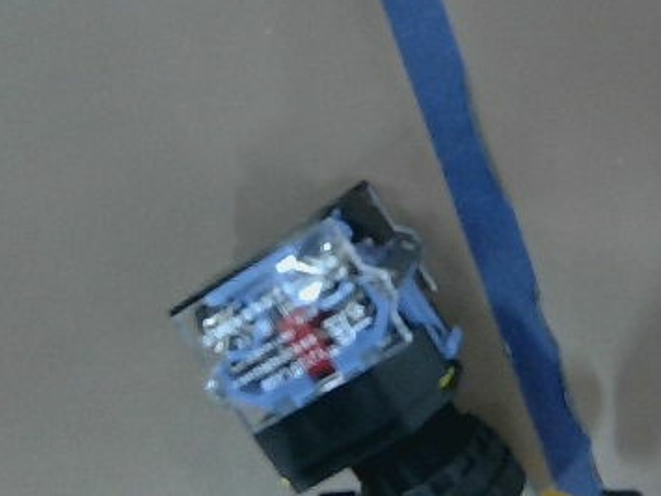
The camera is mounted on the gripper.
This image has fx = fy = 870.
[request] Give the depth of pixel (410, 27) relative to the camera. Measure in inches.
[reply] About 5.9 inches
[request] What's the distance to pixel (475, 247) from the camera position in inches?
[reply] About 6.3 inches
[request] Depth reading at pixel (38, 362) in inches?
[reply] About 7.4 inches
[request] Less than 3.3 inches between the lens and pixel (533, 413)? Reply YES or NO.
[reply] NO
[request] Range to pixel (164, 370) in inches?
[reply] About 7.2 inches
